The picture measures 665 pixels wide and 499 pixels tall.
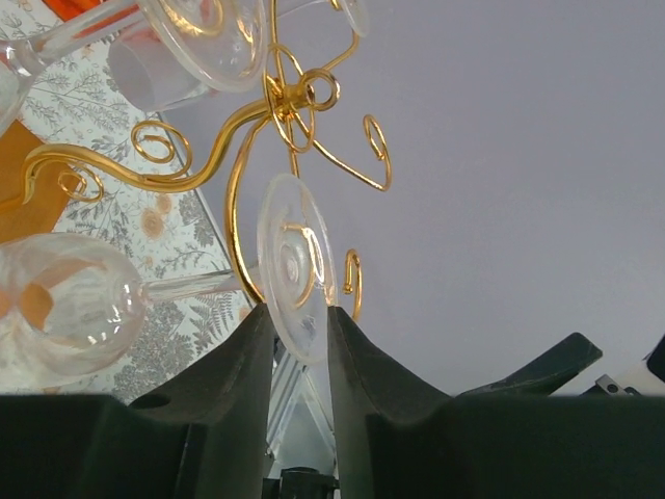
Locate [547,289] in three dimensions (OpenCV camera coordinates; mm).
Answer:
(323, 61, 691)

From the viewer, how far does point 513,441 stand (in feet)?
0.106

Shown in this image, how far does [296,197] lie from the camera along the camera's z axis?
0.163 metres

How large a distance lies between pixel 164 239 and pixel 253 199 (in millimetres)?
179

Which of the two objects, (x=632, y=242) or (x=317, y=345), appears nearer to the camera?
(x=317, y=345)

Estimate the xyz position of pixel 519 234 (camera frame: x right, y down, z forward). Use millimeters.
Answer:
(268, -22, 659)

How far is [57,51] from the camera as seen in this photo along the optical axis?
0.514 ft

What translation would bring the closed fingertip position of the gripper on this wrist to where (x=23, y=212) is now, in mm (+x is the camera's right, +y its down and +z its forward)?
(-271, -54, 240)

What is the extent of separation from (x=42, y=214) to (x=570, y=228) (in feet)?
2.119

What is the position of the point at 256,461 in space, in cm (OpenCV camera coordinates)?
(-1.8, 5.0, 10.5)

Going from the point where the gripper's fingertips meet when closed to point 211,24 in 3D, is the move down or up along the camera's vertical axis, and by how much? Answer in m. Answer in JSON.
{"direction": "up", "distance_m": 0.092}

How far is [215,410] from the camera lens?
0.212 feet

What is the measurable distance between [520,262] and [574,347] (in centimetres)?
38.6

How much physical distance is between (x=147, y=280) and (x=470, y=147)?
460 mm

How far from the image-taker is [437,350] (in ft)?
2.642

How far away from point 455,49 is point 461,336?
1.496ft

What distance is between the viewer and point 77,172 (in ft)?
1.471

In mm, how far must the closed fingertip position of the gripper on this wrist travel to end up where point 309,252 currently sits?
25

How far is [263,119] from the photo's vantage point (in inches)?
8.90

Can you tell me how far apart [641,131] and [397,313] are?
16.92 inches

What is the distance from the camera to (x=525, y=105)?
22.67 inches

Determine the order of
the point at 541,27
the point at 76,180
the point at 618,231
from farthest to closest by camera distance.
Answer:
the point at 618,231 → the point at 541,27 → the point at 76,180

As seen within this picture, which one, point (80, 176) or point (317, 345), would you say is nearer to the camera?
point (317, 345)

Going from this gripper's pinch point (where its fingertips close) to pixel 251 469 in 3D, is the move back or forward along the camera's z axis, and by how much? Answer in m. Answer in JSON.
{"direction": "back", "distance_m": 0.053}

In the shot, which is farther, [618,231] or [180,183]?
[618,231]

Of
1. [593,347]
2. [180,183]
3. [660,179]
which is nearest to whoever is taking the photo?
[180,183]

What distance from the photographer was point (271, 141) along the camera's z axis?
2.204 feet
